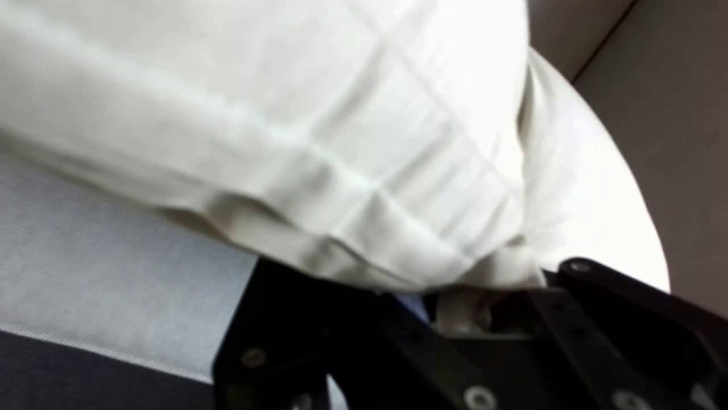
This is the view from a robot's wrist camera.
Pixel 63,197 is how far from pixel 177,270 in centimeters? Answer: The distance is about 8.8 centimetres.
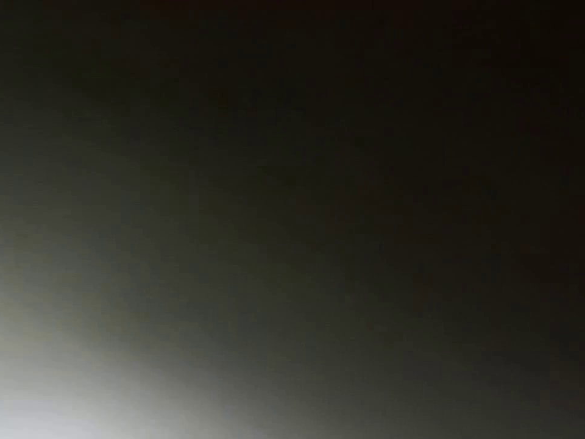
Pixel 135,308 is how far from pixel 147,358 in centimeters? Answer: The distance is about 0.7 centimetres.
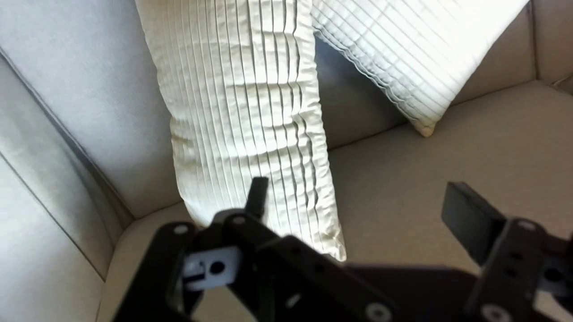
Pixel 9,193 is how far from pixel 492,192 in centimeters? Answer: The distance is about 72.4 centimetres.
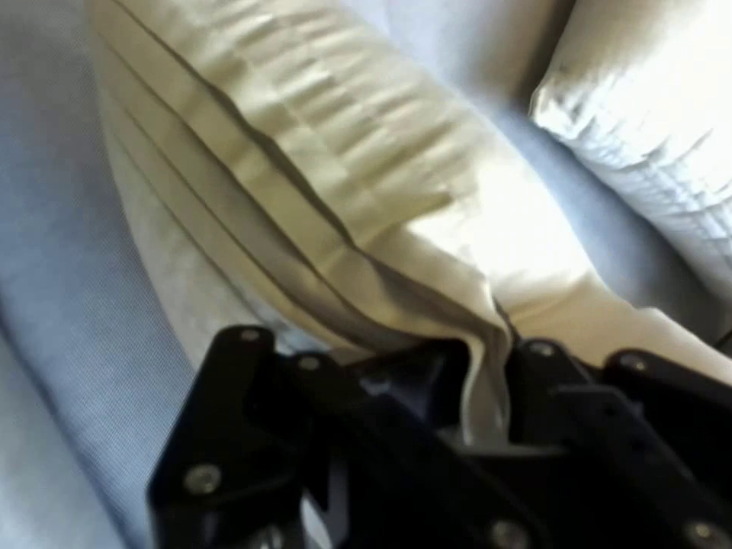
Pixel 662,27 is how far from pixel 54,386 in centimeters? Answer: The distance is about 48.3 centimetres.
